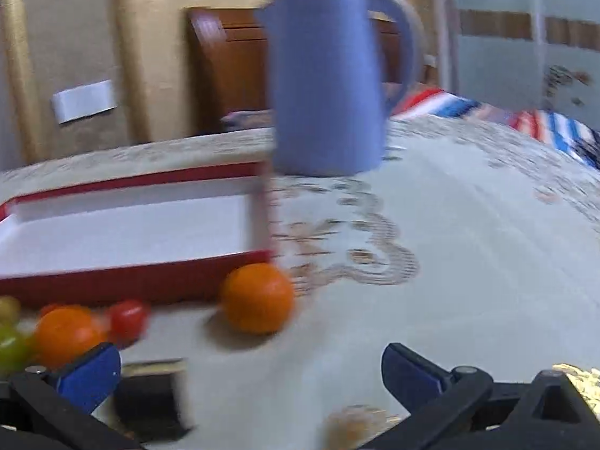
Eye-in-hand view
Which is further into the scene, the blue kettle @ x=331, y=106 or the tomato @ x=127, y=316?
The blue kettle.

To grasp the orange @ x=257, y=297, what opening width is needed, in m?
~0.043 m.

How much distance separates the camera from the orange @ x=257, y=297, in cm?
~21.9 cm.

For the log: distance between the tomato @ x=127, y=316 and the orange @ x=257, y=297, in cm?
~8.0 cm.

